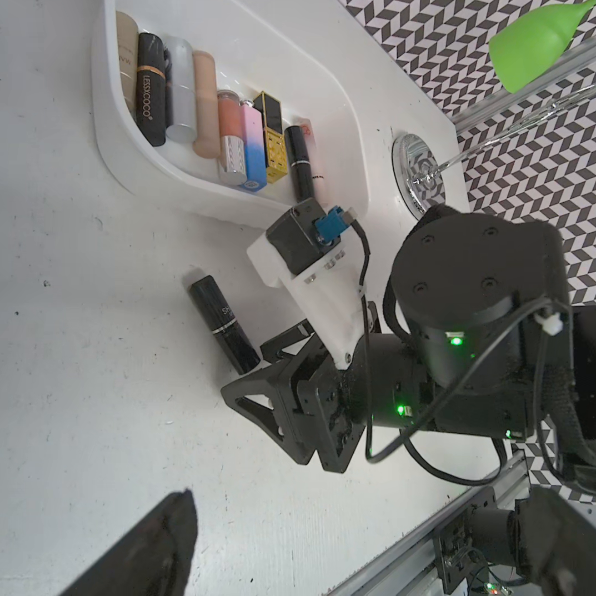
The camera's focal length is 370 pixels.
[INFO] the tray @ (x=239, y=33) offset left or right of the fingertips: left 9 centimetres
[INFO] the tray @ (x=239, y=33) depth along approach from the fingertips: 33 centimetres
